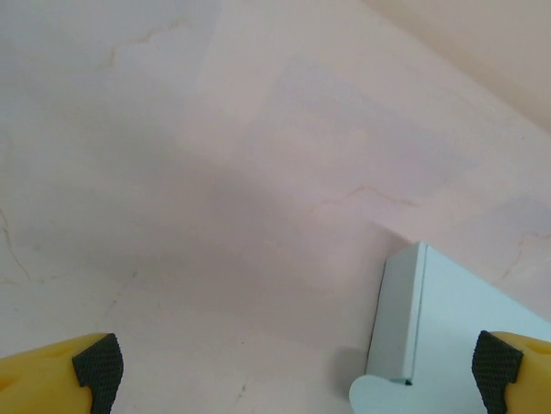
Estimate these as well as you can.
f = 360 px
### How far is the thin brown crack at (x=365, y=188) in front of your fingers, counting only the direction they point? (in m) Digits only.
0.229

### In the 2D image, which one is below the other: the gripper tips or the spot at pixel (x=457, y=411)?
the spot at pixel (x=457, y=411)

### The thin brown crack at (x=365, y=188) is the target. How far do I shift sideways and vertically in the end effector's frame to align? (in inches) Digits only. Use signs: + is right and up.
[+2.4, -1.7]

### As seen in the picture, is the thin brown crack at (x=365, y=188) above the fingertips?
yes

